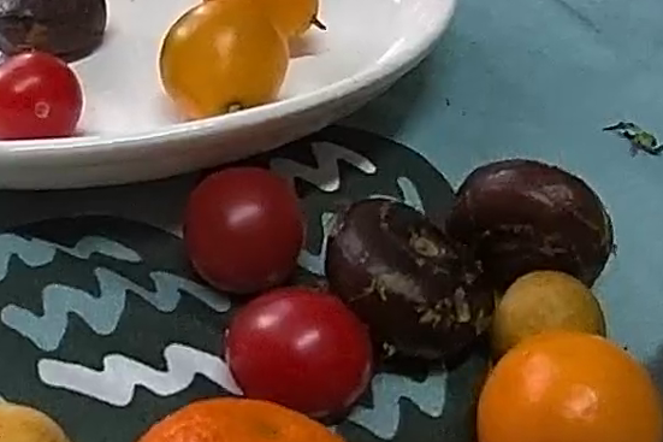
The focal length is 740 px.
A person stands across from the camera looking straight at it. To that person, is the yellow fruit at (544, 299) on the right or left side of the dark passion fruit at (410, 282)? Left
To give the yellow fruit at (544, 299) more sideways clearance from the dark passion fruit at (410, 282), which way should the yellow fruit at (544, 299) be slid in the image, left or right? Right
